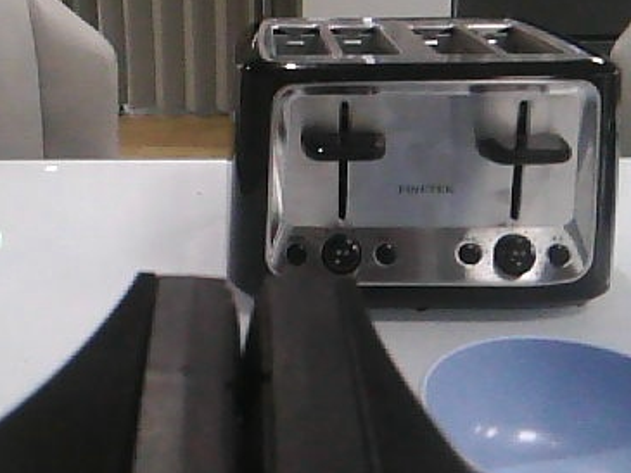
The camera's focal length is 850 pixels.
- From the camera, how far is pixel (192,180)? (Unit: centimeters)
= 87.0
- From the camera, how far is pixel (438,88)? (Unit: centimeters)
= 54.6
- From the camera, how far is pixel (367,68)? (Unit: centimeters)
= 54.5
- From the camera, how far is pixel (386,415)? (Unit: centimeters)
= 8.9
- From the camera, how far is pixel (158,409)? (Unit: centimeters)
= 8.6
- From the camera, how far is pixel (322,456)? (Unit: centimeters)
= 8.2
